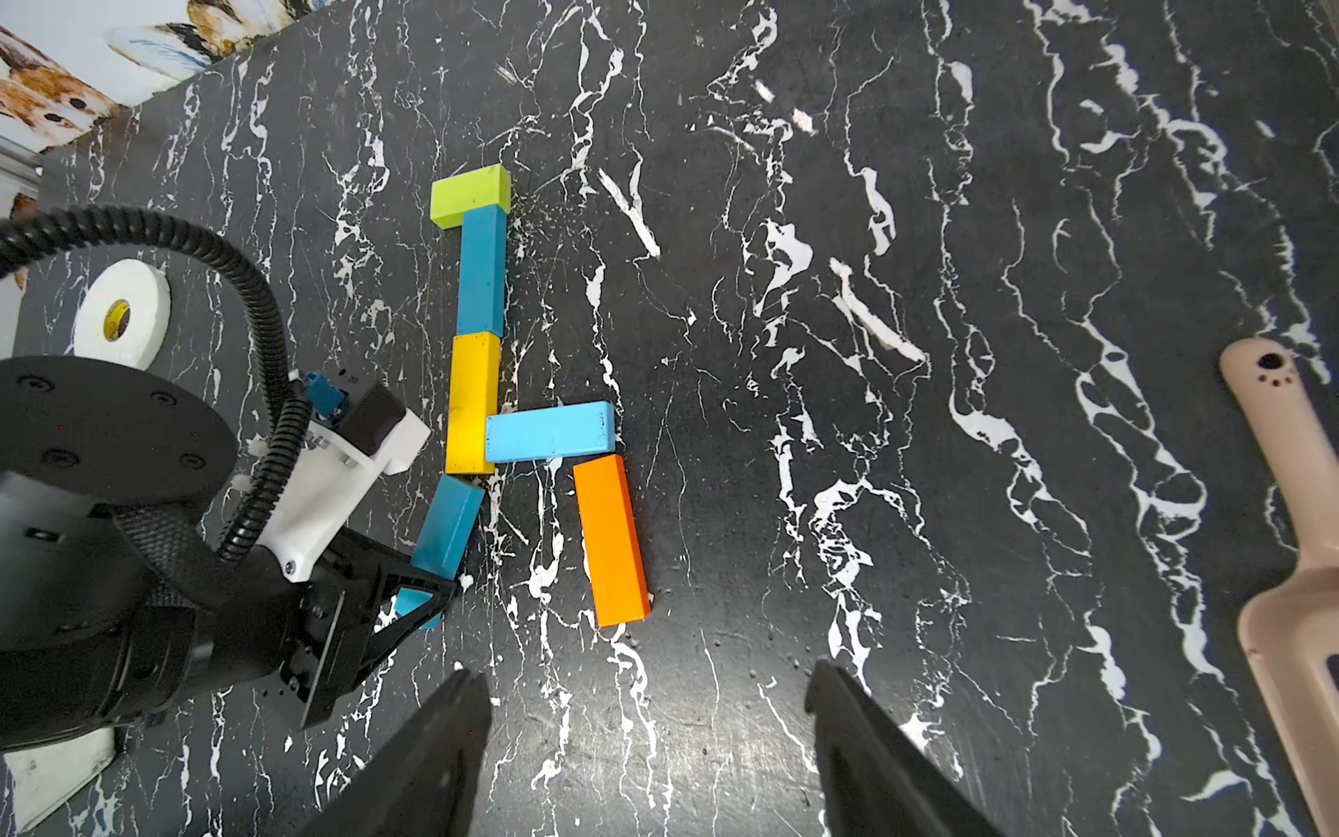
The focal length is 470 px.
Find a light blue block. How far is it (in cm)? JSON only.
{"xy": [560, 431], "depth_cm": 29.4}
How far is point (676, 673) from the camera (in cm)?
26.5
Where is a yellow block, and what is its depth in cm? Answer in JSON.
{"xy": [476, 350], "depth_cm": 32.3}
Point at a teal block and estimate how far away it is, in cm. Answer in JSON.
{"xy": [457, 498], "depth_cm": 30.8}
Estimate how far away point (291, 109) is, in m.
0.458
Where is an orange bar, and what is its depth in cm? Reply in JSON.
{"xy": [602, 480], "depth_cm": 28.0}
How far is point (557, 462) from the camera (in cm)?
30.8
